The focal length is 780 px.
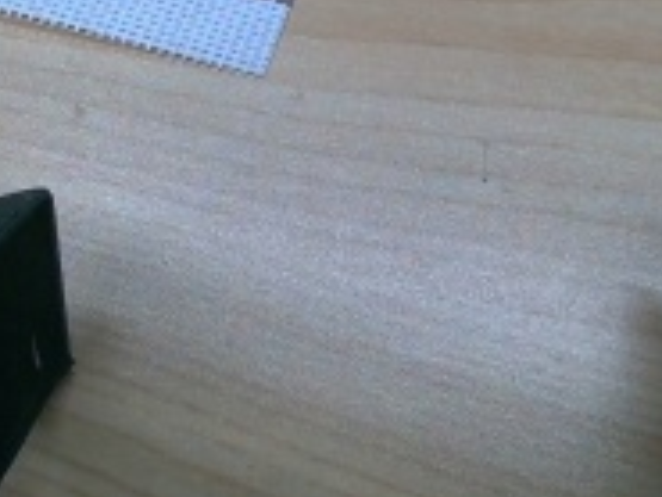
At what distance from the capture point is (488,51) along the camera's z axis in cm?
12.3

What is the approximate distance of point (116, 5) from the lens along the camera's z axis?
124 mm

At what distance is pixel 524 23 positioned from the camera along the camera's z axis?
0.413ft

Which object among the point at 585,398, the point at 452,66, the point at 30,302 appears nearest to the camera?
the point at 30,302

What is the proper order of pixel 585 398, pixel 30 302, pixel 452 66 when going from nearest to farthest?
pixel 30 302
pixel 585 398
pixel 452 66

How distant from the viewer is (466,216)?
112mm

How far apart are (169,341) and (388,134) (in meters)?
0.044

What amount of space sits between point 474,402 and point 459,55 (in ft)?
0.180

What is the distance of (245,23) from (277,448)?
67 millimetres

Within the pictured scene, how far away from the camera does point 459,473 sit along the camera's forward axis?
0.321ft

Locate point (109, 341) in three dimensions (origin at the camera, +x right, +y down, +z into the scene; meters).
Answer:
(-0.029, 0.012, 0.103)

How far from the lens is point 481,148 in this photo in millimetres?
116

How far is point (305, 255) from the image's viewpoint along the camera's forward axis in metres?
0.108

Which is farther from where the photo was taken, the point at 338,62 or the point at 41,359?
the point at 338,62

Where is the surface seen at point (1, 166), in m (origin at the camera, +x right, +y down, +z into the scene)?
(-0.049, -0.012, 0.113)

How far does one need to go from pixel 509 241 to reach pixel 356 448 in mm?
36

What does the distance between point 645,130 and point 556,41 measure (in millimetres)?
20

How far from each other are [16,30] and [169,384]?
6.5cm

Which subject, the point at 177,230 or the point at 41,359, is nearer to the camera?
the point at 41,359

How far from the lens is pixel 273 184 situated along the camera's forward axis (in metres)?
0.113

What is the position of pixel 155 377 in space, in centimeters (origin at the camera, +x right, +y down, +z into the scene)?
(-2.3, 1.6, 10.1)

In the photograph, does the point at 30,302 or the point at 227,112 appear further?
the point at 227,112

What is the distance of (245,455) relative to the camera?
0.321 ft
